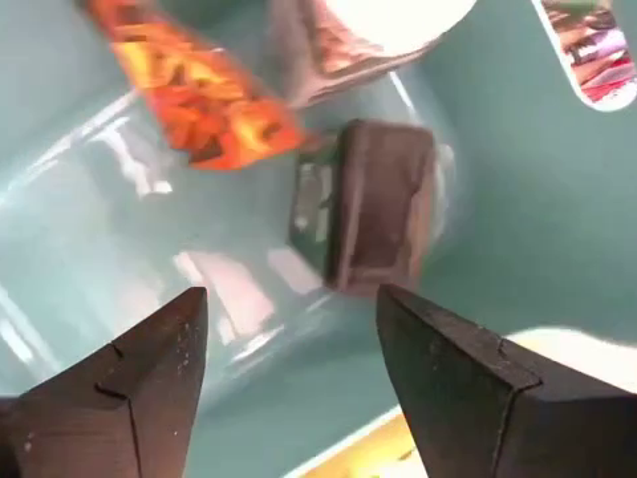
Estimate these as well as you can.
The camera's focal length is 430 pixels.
If the dark brown packet at (x=369, y=199) started tipping sideways toward the orange snack packet at (x=198, y=85), which side of the dark brown packet at (x=369, y=199), right or left as the camera sees it, would need a brace?
=> left
Camera's view: is rightward or leftward the way to push the orange snack packet at (x=198, y=85) so it ends up touching the dark brown packet at (x=369, y=199)?
=> rightward
